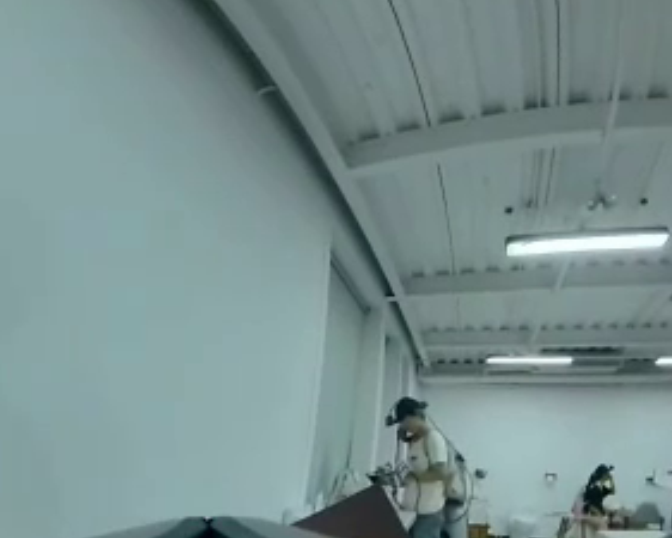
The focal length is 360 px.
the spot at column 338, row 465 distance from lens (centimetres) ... 256
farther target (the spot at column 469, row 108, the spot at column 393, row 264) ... spot at column 393, row 264
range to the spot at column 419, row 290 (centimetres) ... 347
